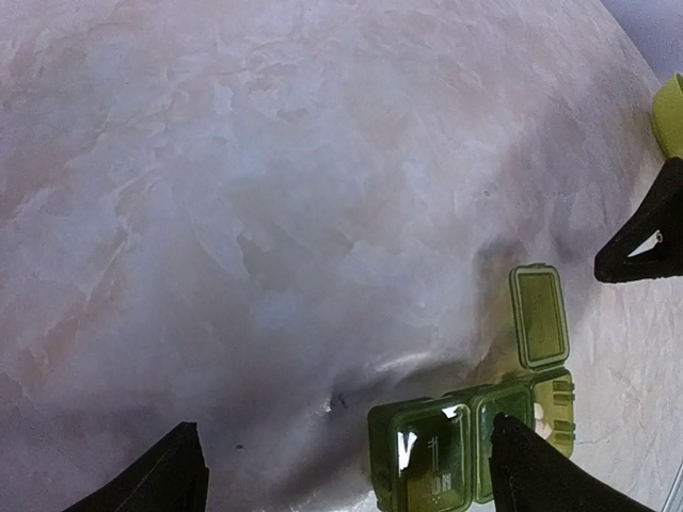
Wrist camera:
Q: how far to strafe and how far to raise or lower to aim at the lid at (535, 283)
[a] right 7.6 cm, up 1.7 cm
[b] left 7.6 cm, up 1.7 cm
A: [a] right 7.6 cm, up 1.7 cm
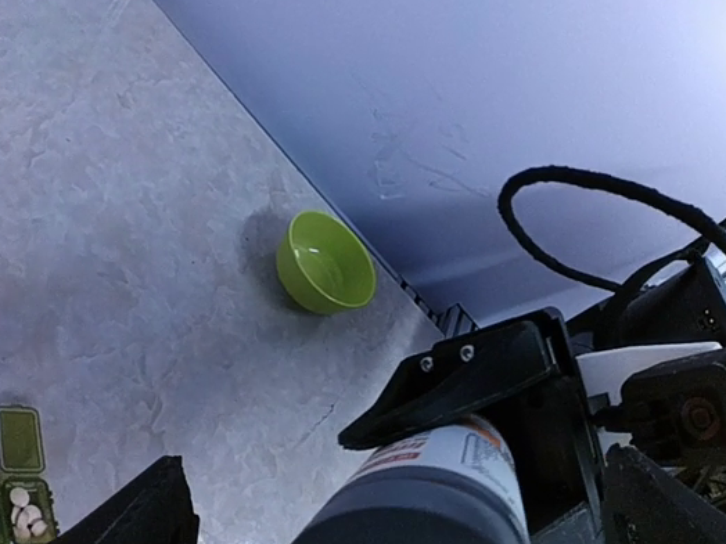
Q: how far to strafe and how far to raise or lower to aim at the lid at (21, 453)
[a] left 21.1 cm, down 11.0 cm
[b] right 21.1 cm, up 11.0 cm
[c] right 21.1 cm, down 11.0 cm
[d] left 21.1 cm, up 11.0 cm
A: [a] left 21.1 cm, down 11.0 cm
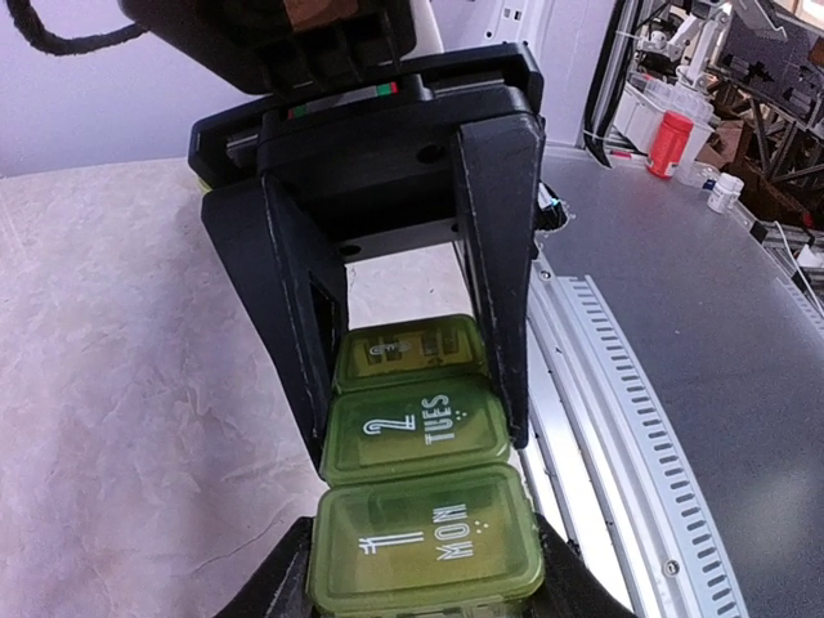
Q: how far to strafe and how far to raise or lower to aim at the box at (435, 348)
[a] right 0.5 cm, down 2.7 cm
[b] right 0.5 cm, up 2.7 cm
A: [b] right 0.5 cm, up 2.7 cm
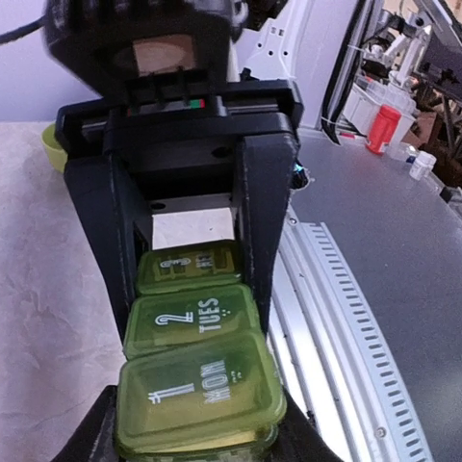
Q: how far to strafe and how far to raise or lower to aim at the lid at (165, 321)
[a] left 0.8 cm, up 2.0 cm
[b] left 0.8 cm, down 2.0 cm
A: [a] left 0.8 cm, up 2.0 cm
